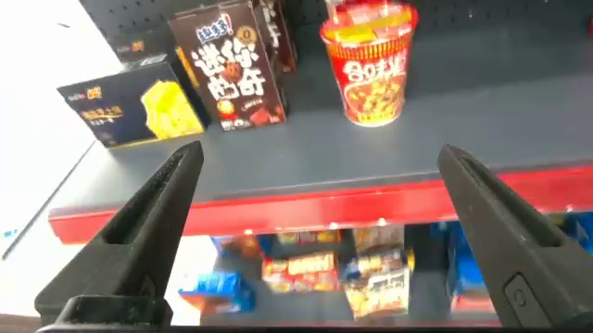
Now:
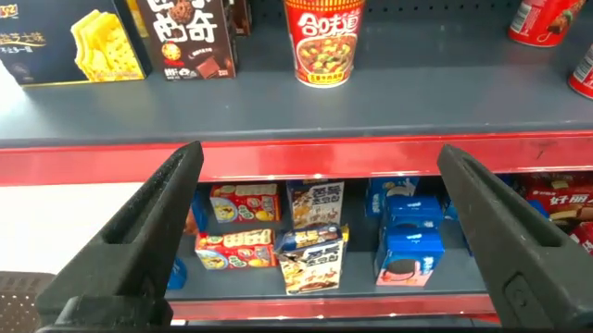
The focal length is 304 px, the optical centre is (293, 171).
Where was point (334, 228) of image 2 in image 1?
[398, 255]
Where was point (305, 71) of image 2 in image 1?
[355, 112]
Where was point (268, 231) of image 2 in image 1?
[330, 257]
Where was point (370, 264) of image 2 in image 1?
[441, 286]
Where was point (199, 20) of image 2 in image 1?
[248, 77]
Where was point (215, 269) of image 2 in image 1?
[281, 293]
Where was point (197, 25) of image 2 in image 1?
[247, 82]
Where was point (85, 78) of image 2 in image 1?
[156, 137]
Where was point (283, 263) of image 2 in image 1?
[348, 291]
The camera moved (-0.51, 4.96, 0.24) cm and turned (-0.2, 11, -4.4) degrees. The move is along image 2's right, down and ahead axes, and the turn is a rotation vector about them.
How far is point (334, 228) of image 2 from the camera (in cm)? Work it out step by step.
In image 1: (398, 255)
Lens distortion: small
Corrected for the turn = (398, 255) rotated by (0.2, -11, 4.4) degrees = (330, 256)
Disparity in y = 256 - 228 = 28 px
Pixels from centre = 256 - 171 = 85 px
Depth = (focal length * move down - pixels from centre * move ahead) / disparity = (304 * 4.96 - 85 * 0.24) / 28 = (1507.84 - 20.4) / 28 = 1487.44 / 28 = 53.1 cm
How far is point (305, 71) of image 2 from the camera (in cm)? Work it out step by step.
In image 1: (355, 112)
Lens distortion: small
Corrected for the turn = (355, 112) rotated by (0.2, -11, 4.4) degrees = (300, 115)
Disparity in y = 115 - 71 = 44 px
Pixels from centre = 115 - 171 = -56 px
Depth = (focal length * move down - pixels from centre * move ahead) / disparity = (304 * 4.96 - (-56) * 0.24) / 44 = (1507.84 - (-13.44)) / 44 = 1521.28 / 44 = 34.6 cm
